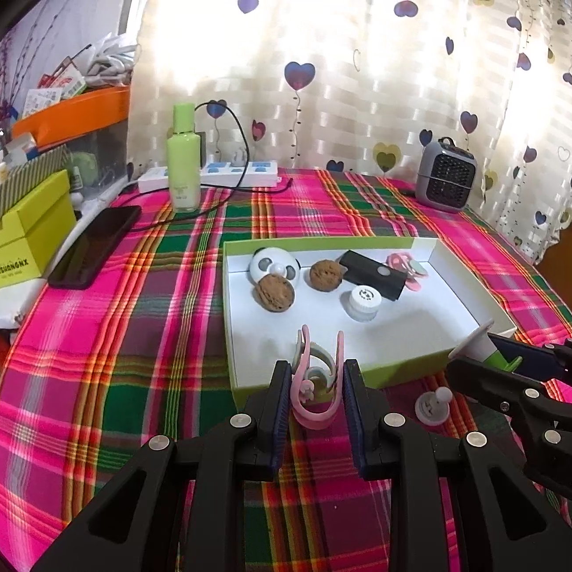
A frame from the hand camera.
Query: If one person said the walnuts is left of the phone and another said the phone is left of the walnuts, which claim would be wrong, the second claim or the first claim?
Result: the first claim
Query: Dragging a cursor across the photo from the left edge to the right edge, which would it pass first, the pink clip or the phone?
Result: the phone
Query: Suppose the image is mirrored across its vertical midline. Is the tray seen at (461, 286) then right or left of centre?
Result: left
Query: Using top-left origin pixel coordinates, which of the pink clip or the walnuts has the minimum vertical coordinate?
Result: the walnuts
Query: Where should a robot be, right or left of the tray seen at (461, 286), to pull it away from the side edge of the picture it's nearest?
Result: left
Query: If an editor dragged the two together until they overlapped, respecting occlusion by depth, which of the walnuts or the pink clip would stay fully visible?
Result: the pink clip
